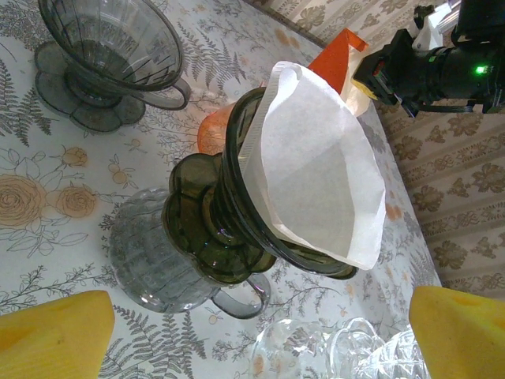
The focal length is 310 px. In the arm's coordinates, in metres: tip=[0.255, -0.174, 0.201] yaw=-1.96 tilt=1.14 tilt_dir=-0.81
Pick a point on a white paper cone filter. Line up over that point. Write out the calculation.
White paper cone filter: pixel (316, 166)
Where the gripper would land: (86, 340)
Gap right in the picture ≈ 0.072 m
Gap up in the picture ≈ 0.096 m
Picture right, in the arm's axes = (cos(yaw), sin(yaw)) = (cos(-1.96), sin(-1.96)) = (-0.379, -0.925)
Picture up, in the arm's axes = (-sin(yaw), cos(yaw)) = (0.925, -0.379)
Move = gap right * picture right + gap up * picture up = 0.072 * (-0.379, -0.925) + 0.096 * (0.925, -0.379) = (0.062, -0.103) m
New position = tip + move = (0.255, -0.174) + (0.062, -0.103) = (0.317, -0.277) m
Distance to move = sqrt(0.062^2 + (-0.103)^2) = 0.120 m
Already lined up (within 0.02 m)? 0.120 >= 0.02, so no
